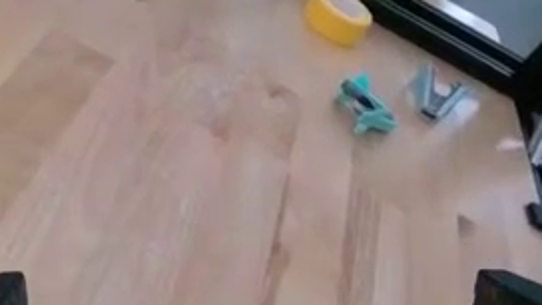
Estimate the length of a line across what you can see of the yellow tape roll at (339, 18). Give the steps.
True size ~ 5.7 cm
Edge pixels: (310, 2), (365, 29)
Size in pixels = sqrt((365 - 310)**2 + (29 - 2)**2) = 61 px
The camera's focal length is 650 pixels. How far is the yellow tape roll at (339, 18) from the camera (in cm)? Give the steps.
Depth = focal length * true size / size in pixels = 650 * 5.7 / 61 = 60.7 cm
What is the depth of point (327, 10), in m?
0.591
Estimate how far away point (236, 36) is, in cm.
53.5
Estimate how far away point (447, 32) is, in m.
0.686
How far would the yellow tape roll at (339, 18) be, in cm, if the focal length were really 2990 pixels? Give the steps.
Depth = focal length * true size / size in pixels = 2990 * 5.7 / 61 = 279.4 cm
